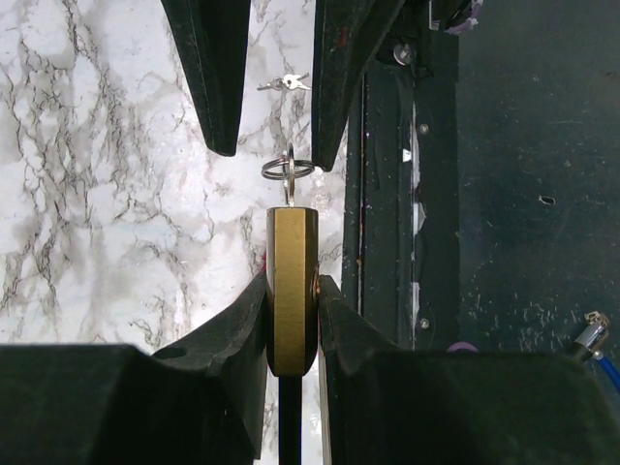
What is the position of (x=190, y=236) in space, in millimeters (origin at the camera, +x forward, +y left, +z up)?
(405, 131, 0)

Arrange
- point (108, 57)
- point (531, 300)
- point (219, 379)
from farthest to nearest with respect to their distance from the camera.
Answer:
point (531, 300)
point (108, 57)
point (219, 379)

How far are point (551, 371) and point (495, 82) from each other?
0.57 m

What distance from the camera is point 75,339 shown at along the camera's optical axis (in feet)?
1.22

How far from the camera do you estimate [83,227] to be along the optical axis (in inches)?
15.08

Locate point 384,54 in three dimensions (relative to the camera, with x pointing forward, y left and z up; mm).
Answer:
(472, -90, 228)

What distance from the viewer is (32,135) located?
38.1cm

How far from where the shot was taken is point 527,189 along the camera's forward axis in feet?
1.65

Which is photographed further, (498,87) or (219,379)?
(498,87)

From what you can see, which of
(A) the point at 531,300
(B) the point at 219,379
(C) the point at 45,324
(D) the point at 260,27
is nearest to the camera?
(B) the point at 219,379

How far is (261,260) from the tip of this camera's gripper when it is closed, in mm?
274

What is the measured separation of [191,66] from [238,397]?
8.2 centimetres

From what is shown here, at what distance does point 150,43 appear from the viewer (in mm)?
416

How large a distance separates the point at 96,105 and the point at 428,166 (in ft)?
1.26

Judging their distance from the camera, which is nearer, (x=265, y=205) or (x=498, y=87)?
(x=265, y=205)

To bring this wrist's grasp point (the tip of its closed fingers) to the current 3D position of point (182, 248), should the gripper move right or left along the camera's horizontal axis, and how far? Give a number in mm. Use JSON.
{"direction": "left", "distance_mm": 131}

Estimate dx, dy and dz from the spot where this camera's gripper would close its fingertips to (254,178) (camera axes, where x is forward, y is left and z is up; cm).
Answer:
(27.7, 5.9, 8.4)

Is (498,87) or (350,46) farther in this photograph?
(498,87)

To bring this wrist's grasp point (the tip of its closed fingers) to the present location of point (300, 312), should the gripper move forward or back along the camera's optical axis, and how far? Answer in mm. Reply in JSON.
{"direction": "back", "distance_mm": 49}

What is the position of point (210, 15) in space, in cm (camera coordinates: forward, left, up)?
(9.2, 2.5, 5.4)

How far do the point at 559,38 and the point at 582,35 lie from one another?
0.04m

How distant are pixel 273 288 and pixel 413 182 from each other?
0.40m

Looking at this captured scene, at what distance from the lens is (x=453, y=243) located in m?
0.47

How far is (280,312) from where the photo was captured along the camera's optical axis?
100 millimetres

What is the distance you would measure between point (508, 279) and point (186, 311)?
0.39 meters

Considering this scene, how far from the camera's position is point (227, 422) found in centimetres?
7.5

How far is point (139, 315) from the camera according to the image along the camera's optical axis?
38.6cm
